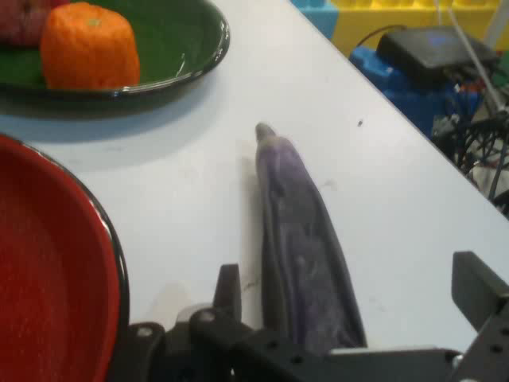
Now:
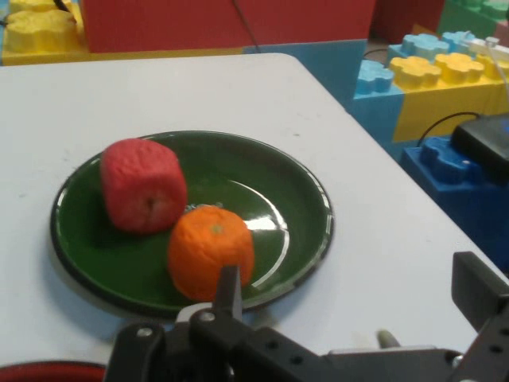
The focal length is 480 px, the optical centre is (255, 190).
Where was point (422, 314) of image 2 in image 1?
[310, 131]
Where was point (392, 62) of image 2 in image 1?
out of view
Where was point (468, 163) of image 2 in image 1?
[392, 71]
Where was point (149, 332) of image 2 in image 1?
on the gripper
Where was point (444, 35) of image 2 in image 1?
out of view
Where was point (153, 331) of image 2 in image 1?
on the gripper
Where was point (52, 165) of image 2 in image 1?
out of view
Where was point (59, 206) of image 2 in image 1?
out of view
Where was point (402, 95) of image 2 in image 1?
[336, 12]
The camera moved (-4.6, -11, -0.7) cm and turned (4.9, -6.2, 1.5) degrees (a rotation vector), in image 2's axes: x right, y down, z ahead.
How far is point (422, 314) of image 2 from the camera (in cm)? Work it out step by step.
Same point in image 1: (310, 131)
Lens distortion: small
Without the rotation = (310, 131) rotated by (-4.9, 6.2, -1.5) degrees = (362, 170)
Parallax in y = 170 - 314 = -144 px
Pixels from centre = 170 - 190 = -20 px
Depth = (focal length · move down - pixels from centre · move ahead) / parallax = (480 · (-11) - (-20) · (-0.7)) / (-144) = (-5280 - 14) / (-144) = -5294 / (-144) = 36.8 cm
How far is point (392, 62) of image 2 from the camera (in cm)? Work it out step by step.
Same point in image 1: out of view, so can't triangulate
Depth ≈ 130.5 cm
